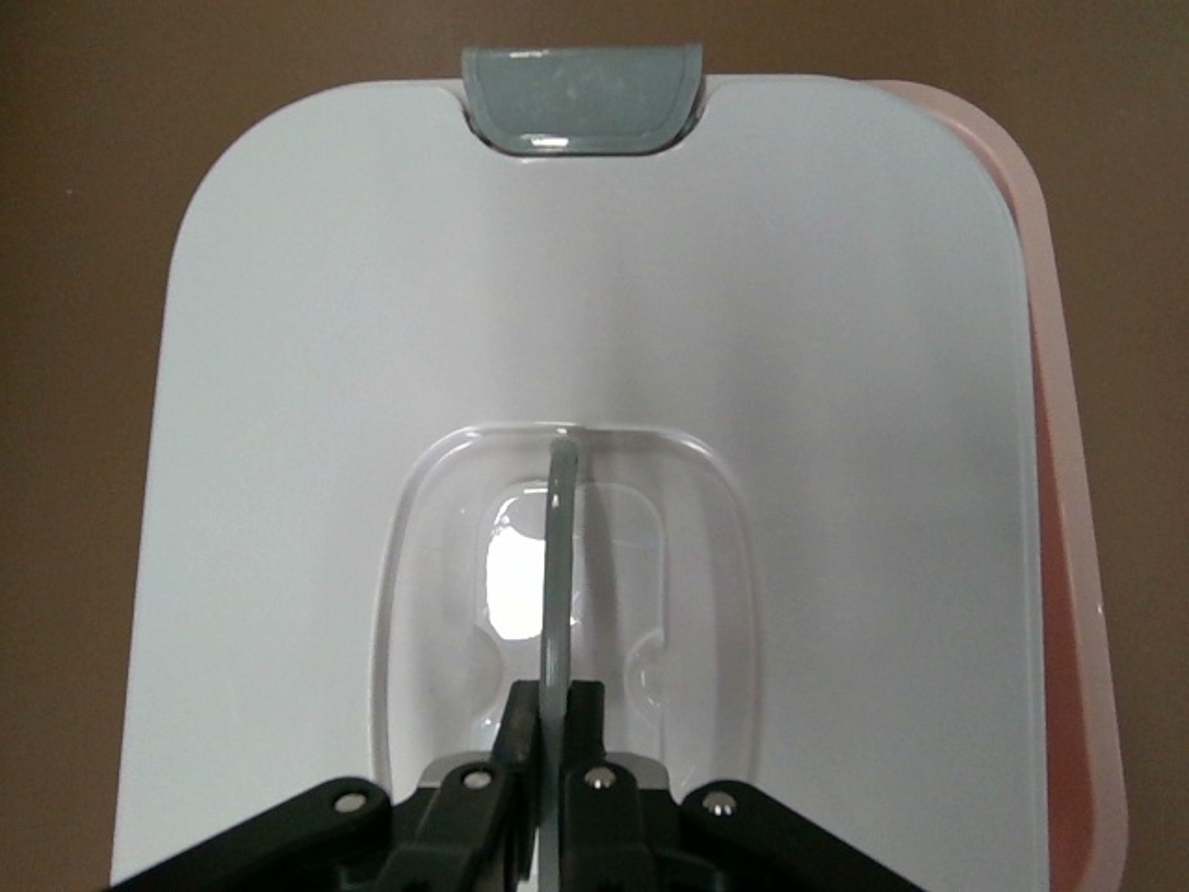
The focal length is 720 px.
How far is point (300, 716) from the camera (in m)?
0.17
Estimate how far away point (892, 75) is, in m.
0.41
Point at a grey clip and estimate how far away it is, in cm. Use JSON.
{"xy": [617, 101], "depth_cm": 18.2}
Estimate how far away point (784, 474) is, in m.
0.18
